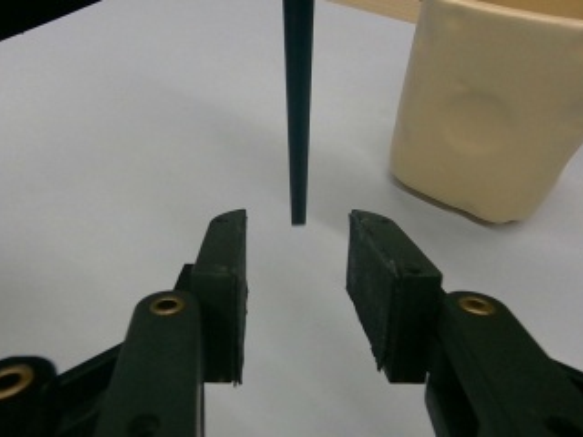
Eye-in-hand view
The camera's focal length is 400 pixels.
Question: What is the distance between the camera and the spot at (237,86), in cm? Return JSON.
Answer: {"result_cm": 32}

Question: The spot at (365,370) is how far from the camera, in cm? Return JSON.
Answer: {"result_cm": 17}

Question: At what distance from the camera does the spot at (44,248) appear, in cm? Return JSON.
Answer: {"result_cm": 22}

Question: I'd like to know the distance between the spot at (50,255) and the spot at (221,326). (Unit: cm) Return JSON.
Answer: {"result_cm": 19}

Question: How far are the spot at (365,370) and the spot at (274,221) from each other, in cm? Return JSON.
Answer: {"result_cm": 9}

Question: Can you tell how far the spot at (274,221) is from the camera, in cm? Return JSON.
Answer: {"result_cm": 23}

